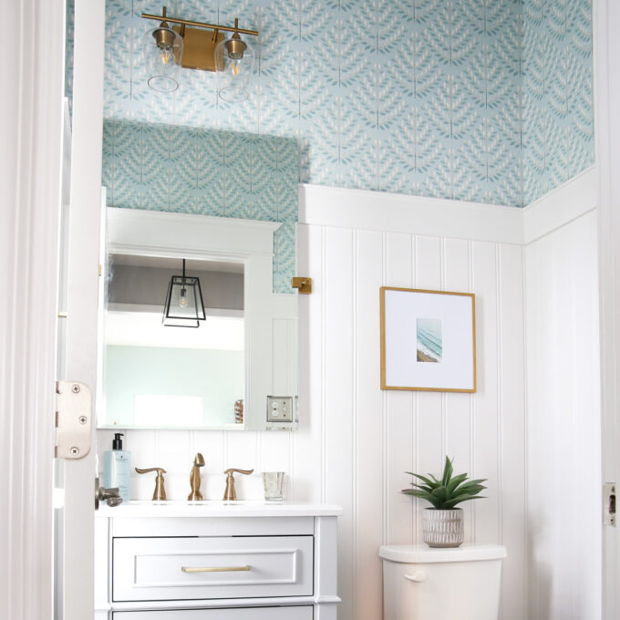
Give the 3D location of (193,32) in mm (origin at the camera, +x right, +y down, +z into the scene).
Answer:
(-402, -960, 2787)

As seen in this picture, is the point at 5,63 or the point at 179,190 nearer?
the point at 5,63

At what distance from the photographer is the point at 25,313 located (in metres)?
0.93

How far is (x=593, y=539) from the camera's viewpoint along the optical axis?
247 cm

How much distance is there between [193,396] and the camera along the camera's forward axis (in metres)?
2.59

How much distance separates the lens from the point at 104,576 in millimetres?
2133

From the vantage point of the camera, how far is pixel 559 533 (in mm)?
2695

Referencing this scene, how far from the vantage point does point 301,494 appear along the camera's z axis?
268 cm

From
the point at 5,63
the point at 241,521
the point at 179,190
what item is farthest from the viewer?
the point at 179,190

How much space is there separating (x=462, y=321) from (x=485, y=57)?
104 cm

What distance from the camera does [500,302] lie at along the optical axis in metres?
2.98

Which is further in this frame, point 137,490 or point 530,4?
point 530,4

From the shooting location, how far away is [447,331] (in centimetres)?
288

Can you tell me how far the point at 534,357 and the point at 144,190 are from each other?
1.50 metres

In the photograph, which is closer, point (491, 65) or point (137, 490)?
point (137, 490)

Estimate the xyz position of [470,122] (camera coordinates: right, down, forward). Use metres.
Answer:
(0.61, -0.71, 3.06)

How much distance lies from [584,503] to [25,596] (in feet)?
6.71

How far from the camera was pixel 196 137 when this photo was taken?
2727 mm

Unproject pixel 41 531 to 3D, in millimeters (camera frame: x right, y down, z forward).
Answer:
(-308, 254, 926)

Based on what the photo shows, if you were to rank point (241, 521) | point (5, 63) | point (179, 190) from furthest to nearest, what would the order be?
point (179, 190)
point (241, 521)
point (5, 63)

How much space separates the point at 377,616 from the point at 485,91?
6.41ft

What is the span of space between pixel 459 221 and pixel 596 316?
67 cm

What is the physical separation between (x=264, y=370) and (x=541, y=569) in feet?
3.88
